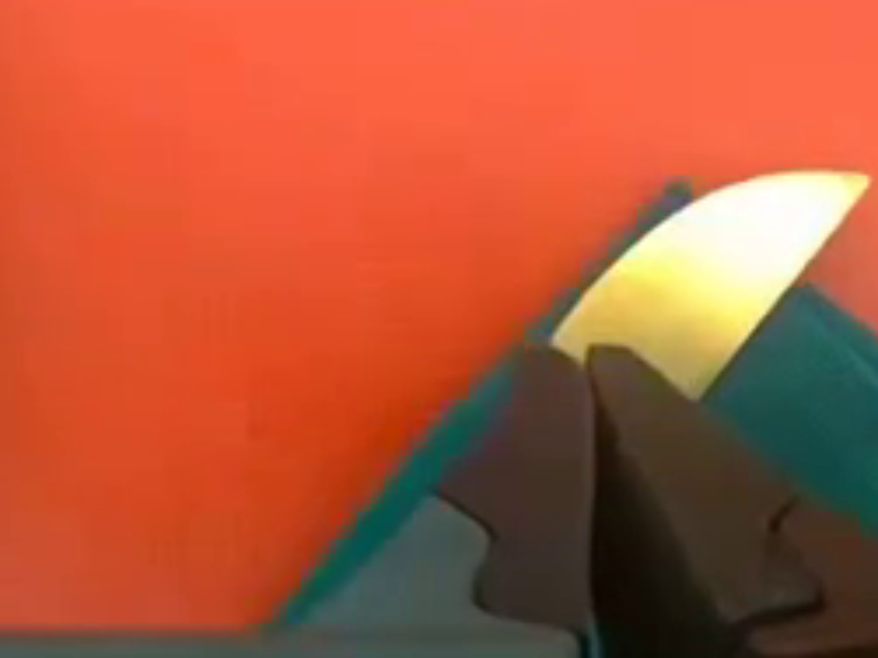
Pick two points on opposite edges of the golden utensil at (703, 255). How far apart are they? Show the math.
Real size: about 1.4 cm
Opposite edges: (664, 222), (769, 310)
Size in pixels = sqrt((769 - 664)^2 + (310 - 222)^2) = 137 px
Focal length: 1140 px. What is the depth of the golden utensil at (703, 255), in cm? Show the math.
Distance = focal length * real size / size in pixels = 1140 * 1.4 / 137 = 11.6 cm
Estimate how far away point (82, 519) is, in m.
0.118
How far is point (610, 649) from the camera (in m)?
0.090
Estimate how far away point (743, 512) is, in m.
0.075
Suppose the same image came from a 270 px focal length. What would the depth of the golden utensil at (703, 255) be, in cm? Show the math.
Distance = focal length * real size / size in pixels = 270 * 1.4 / 137 = 2.8 cm
